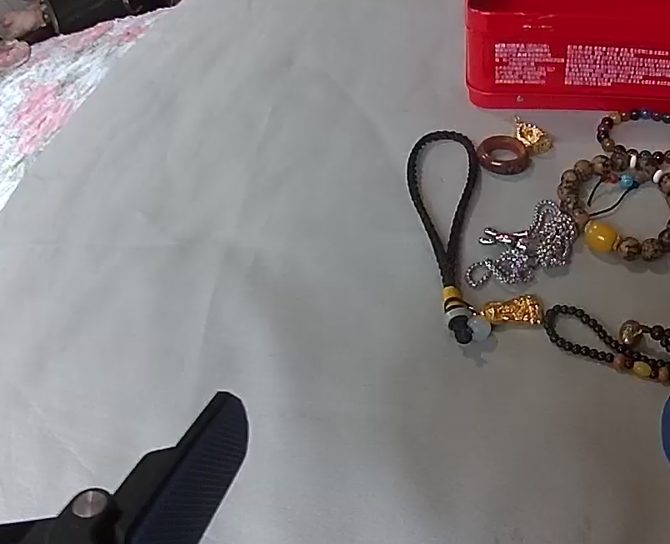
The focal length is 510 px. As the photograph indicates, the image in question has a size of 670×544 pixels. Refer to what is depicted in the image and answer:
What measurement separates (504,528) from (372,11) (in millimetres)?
431

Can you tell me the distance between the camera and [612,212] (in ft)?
0.749

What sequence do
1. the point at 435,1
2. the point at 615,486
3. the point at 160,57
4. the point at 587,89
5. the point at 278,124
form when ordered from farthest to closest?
the point at 160,57 → the point at 435,1 → the point at 278,124 → the point at 587,89 → the point at 615,486

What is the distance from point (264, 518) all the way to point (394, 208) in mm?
162

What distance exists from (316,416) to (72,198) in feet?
0.851

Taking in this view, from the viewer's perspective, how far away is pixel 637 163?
0.237 meters

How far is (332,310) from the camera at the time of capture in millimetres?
229

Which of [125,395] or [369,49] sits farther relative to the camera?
[369,49]

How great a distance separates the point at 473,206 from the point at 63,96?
4.761 ft

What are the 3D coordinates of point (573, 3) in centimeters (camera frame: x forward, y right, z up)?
(38.8, 21.0, 25.1)

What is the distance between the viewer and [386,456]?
0.595 ft

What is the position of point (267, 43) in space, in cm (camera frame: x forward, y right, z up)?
(42.6, -6.8, 20.1)

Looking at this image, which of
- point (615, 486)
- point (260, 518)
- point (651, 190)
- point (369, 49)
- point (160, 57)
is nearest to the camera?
point (615, 486)

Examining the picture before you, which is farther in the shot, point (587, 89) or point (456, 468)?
point (587, 89)

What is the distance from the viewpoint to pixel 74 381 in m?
0.236

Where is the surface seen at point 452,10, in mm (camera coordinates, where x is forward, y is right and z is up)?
(404, 96, 234)

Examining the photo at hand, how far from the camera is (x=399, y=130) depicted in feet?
0.992

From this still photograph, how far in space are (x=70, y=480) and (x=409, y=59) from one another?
1.143 ft

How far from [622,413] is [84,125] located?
1.503 ft

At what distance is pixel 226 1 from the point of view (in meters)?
0.530

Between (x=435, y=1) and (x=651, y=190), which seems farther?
(x=435, y=1)

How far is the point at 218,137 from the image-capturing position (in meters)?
0.341

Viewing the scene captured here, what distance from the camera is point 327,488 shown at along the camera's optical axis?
0.178 m
